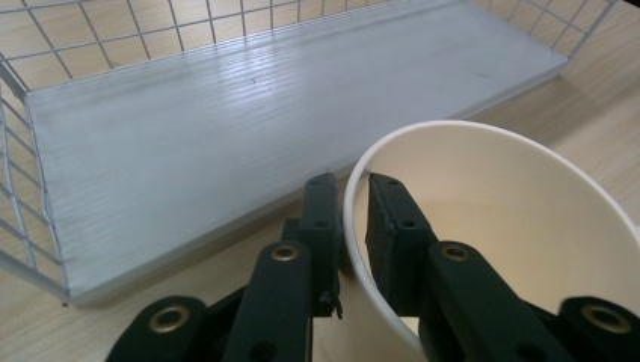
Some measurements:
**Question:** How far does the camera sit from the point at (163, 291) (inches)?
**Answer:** It's about 6.2 inches away.

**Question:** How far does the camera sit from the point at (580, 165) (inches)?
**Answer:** It's about 9.3 inches away.

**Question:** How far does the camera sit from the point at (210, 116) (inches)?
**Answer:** It's about 8.2 inches away.

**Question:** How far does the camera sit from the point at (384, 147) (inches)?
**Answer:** It's about 5.1 inches away.

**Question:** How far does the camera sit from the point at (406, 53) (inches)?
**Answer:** It's about 10.7 inches away.

